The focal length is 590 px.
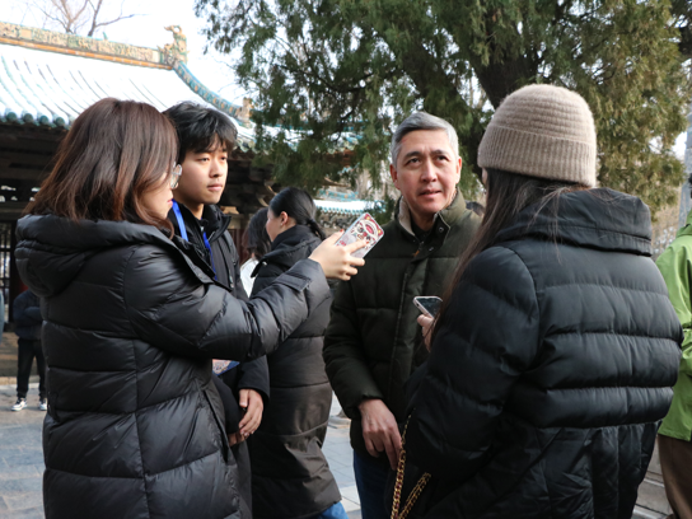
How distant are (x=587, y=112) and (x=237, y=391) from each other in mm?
1478

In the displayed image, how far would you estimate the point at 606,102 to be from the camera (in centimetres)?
466

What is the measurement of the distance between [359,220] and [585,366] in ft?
2.90

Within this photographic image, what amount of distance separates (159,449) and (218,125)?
117 centimetres

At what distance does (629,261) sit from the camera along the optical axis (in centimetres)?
125

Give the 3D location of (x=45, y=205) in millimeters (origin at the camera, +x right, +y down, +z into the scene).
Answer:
(-759, -136, 1484)

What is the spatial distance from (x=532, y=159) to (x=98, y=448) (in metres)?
1.19

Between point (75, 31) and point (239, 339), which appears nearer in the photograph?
point (239, 339)

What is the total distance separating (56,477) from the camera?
1446 millimetres

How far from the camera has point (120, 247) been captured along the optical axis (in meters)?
1.40

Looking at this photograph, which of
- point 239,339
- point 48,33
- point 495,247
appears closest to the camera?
point 495,247

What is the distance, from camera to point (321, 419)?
2.79 m

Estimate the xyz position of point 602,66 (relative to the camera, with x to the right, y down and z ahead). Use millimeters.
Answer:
(2034, -1530, 4730)

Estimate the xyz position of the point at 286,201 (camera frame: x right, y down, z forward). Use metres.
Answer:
(-0.31, -0.30, 3.07)

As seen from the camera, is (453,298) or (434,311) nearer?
(453,298)

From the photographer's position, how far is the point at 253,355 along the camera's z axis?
1.55 metres

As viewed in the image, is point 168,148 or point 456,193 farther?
point 456,193

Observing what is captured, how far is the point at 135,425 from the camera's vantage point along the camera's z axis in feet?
4.59

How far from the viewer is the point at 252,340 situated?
1.52m

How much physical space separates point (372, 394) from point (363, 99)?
3.79 m

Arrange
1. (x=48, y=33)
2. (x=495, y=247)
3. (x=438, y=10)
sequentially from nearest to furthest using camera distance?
(x=495, y=247), (x=438, y=10), (x=48, y=33)

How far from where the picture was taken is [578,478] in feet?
3.76

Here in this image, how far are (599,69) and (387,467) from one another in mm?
4044
